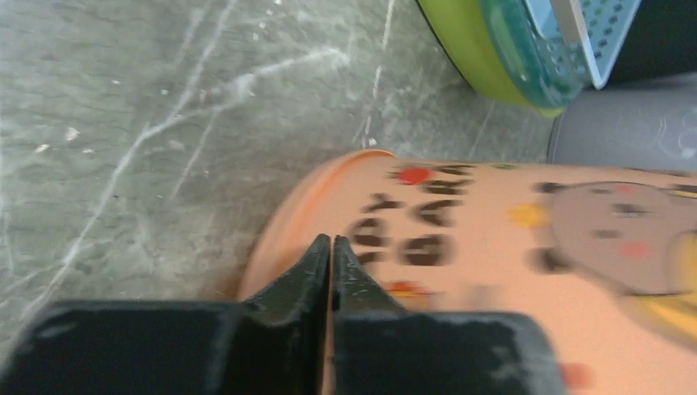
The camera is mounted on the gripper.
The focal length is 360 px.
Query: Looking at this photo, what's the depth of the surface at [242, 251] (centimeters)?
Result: 23.9 cm
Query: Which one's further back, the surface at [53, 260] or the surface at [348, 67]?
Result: the surface at [348, 67]
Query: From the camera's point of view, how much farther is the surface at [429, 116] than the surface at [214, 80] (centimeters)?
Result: 14.1 cm
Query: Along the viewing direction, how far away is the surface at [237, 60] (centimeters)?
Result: 21.7 cm
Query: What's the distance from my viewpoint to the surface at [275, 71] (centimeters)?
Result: 23.5 cm
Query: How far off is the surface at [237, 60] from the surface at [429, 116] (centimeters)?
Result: 20.1 cm
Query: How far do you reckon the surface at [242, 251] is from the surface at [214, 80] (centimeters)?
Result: 11.0 cm
